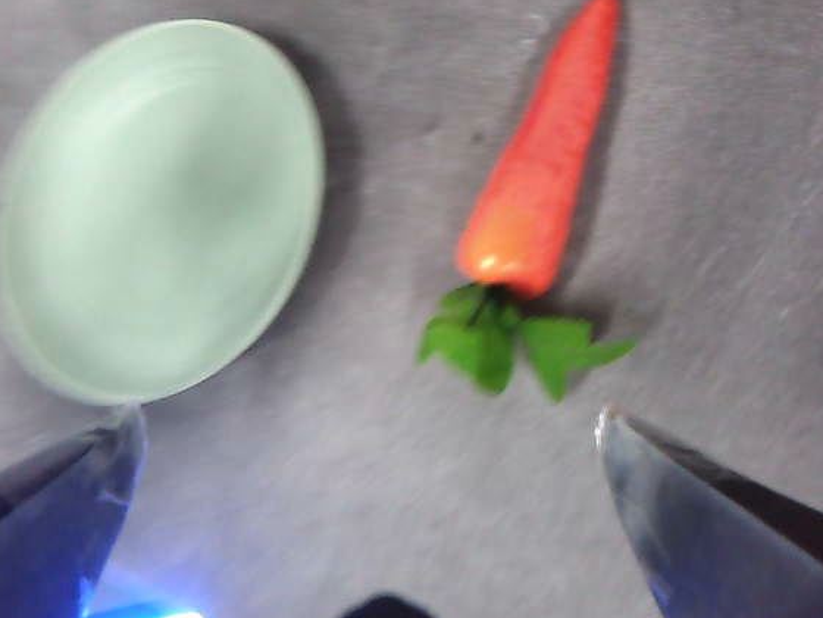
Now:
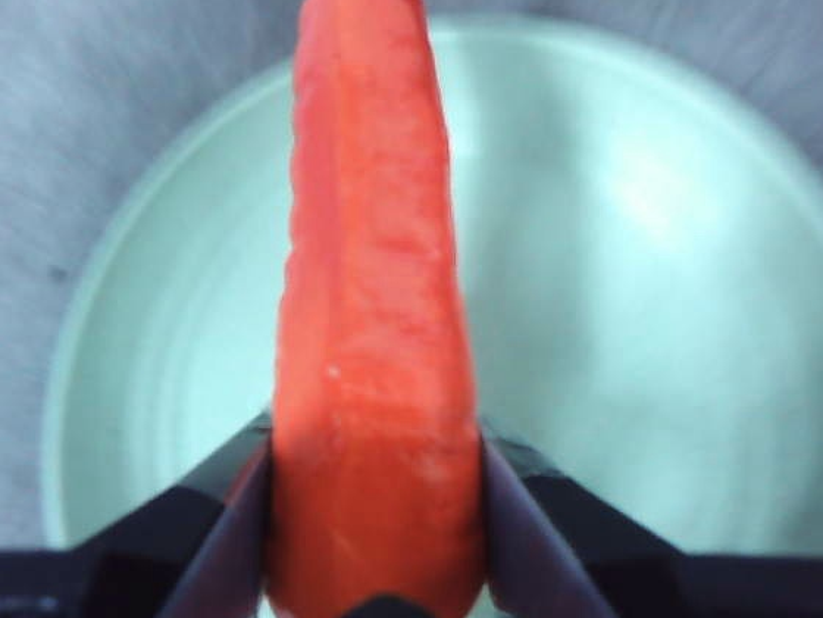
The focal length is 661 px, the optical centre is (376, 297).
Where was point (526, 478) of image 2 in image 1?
on the gripper
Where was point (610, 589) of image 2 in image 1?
on the gripper
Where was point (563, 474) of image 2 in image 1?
on the gripper
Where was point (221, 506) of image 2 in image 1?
on the gripper
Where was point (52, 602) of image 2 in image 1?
on the gripper
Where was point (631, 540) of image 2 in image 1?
on the gripper
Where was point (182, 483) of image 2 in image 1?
on the gripper
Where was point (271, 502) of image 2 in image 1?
on the gripper
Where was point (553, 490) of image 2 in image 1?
on the gripper
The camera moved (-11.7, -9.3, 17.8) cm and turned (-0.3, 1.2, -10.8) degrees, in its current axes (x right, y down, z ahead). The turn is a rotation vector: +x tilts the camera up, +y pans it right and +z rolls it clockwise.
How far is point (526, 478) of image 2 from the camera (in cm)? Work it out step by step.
Same point in image 1: it moves with the camera, so can't triangulate
Depth by eye ~ 10.1 cm
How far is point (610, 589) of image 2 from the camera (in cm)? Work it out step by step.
Same point in image 1: it moves with the camera, so can't triangulate
Depth by eye ~ 7.4 cm
